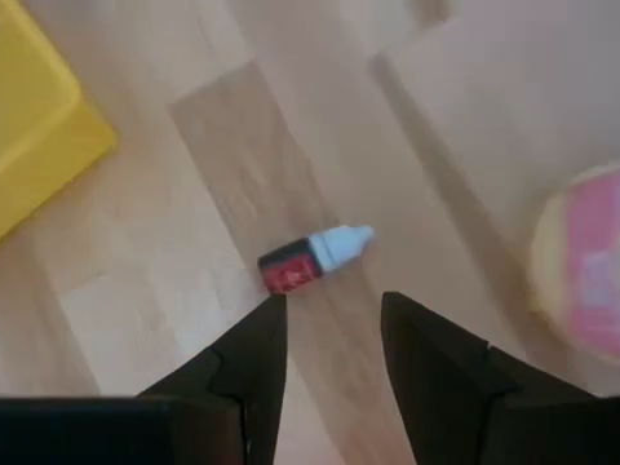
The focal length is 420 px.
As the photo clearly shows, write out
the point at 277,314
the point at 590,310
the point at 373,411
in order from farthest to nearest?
the point at 373,411 → the point at 590,310 → the point at 277,314

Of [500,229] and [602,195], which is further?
[500,229]

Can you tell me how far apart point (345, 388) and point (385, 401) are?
0.02 m

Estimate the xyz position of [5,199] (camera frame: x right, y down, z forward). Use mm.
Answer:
(-123, -13, 166)

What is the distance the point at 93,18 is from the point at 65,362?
0.16 metres

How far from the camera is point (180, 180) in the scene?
189 mm

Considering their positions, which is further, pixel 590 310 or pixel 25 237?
pixel 25 237

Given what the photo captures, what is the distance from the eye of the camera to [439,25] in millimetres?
185

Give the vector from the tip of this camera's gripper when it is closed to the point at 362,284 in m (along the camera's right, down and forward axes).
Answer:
(0.015, 0.003, 0.073)

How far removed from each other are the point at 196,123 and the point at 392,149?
8.8 centimetres

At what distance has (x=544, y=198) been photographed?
181mm

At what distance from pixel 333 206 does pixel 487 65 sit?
0.09 m

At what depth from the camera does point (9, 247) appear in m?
0.19

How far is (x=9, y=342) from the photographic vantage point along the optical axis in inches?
7.46

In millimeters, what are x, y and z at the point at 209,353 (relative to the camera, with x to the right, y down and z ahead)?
(-17, 21, 71)

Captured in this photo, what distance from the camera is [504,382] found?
0.202 ft

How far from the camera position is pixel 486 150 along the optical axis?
7.19 inches

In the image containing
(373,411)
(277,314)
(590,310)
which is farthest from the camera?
(373,411)

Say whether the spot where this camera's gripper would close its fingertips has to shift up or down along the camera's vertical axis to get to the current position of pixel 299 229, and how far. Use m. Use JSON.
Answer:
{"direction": "up", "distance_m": 0.022}

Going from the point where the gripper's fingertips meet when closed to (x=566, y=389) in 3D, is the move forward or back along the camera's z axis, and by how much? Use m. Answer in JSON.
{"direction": "back", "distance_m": 0.048}

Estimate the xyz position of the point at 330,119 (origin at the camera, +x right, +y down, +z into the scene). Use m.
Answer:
(0.009, -0.050, 0.186)

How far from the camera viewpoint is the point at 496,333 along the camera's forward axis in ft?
0.59

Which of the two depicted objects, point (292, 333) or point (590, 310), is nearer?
point (590, 310)

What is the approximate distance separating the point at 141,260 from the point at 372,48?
0.461ft

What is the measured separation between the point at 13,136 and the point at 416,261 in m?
0.19

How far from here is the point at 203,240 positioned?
0.19 meters

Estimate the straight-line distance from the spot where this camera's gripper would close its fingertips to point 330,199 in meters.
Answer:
0.08
